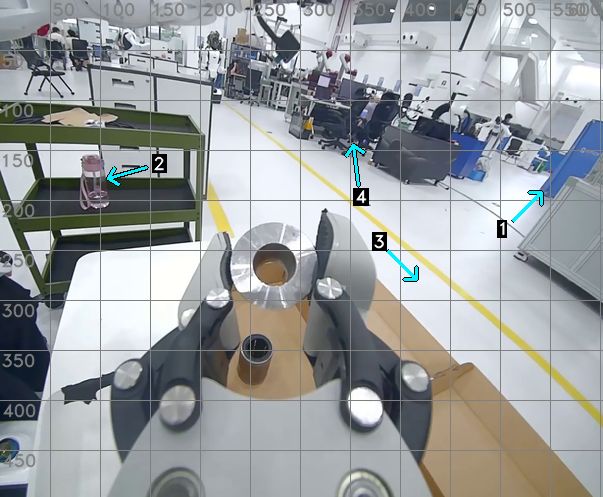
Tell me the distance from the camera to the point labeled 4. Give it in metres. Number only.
4.1
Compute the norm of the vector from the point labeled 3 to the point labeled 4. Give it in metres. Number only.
3.1
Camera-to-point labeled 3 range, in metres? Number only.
1.7
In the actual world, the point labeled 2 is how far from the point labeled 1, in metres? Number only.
6.3
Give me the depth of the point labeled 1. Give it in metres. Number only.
4.5
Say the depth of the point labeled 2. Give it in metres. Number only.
1.1
